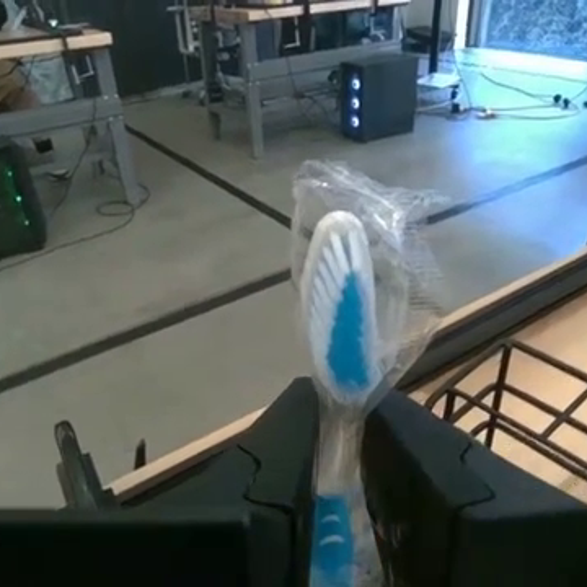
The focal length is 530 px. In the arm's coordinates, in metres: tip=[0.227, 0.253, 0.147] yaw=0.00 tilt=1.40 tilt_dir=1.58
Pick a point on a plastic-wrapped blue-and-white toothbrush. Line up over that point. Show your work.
Plastic-wrapped blue-and-white toothbrush: at (336, 320)
Where the gripper would land: (340, 390)
Gap right in the picture: about -0.002 m
Gap up in the picture: about -0.010 m, after correcting for the viewing angle (in raw pixels, the point is above the landing spot)
Picture right, in the arm's axes = (cos(yaw), sin(yaw)) = (cos(0.00), sin(0.00)) = (1.000, 0.000)
Picture up, in the arm's axes = (-sin(yaw), cos(yaw)) = (0.000, 1.000)
Move = gap right * picture right + gap up * picture up = -0.002 * (1.000, 0.000) + (-0.010) * (0.000, 1.000) = (-0.002, -0.010) m
New position = tip + move = (0.227, 0.253) + (-0.002, -0.010) = (0.225, 0.243) m
Distance to move = sqrt((-0.002)^2 + (-0.010)^2) = 0.010 m
Lined up to begin with (within 0.02 m)? 0.010 < 0.02, so yes
